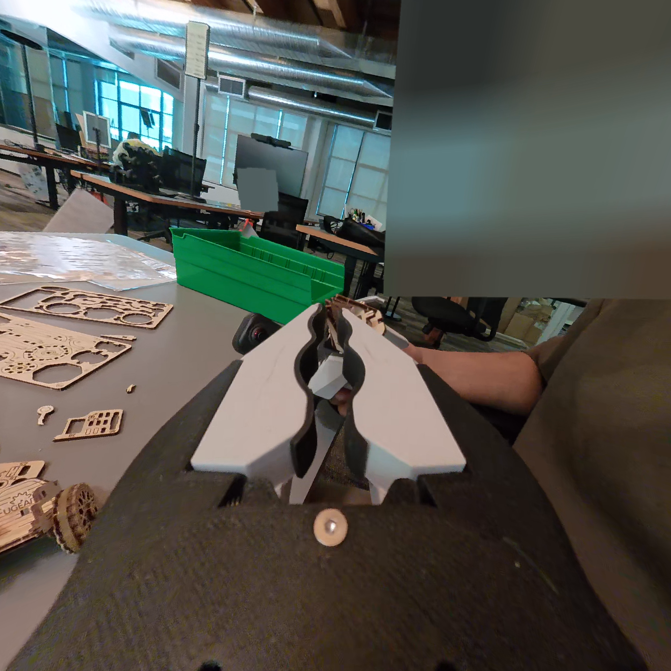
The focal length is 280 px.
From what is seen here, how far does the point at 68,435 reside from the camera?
0.209 meters

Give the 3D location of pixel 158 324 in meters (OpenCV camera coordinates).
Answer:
(-0.247, -0.016, 0.393)

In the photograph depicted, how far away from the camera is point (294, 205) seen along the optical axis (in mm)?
3186

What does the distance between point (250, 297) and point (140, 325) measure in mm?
178

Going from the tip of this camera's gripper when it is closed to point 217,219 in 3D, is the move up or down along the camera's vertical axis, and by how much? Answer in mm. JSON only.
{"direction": "up", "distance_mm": 1170}

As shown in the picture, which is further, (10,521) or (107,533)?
(10,521)

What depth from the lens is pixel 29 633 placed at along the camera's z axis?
12.6cm

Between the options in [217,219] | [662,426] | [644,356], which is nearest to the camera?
[662,426]

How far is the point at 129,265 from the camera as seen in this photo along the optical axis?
565 millimetres

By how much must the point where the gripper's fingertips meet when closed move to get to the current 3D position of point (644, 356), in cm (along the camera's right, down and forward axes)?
(19.2, 2.8, 2.3)

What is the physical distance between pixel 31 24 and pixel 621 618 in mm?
7965

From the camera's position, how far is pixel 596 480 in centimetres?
17.4

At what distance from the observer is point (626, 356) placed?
0.612 feet

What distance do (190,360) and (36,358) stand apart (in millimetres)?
132

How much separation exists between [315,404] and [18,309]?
37.7 centimetres

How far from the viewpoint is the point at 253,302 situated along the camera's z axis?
0.507 metres

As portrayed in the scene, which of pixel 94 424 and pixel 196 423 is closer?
pixel 196 423

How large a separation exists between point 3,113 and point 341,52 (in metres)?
5.734

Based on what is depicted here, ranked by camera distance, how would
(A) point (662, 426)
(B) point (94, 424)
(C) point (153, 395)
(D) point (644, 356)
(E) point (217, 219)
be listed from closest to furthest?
1. (A) point (662, 426)
2. (D) point (644, 356)
3. (B) point (94, 424)
4. (C) point (153, 395)
5. (E) point (217, 219)

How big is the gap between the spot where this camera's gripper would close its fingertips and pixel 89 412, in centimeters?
23.1

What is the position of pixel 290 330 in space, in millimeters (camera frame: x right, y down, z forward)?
(-18, -2, 112)

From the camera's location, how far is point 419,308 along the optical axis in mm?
1961

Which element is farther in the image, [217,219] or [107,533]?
[217,219]

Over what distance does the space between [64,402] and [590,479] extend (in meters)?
0.398

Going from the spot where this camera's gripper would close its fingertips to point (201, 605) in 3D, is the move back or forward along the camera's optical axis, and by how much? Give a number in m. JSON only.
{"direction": "back", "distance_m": 0.111}

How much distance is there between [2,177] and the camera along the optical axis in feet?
14.839

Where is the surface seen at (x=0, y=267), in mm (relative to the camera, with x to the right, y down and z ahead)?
(-496, -100, 416)
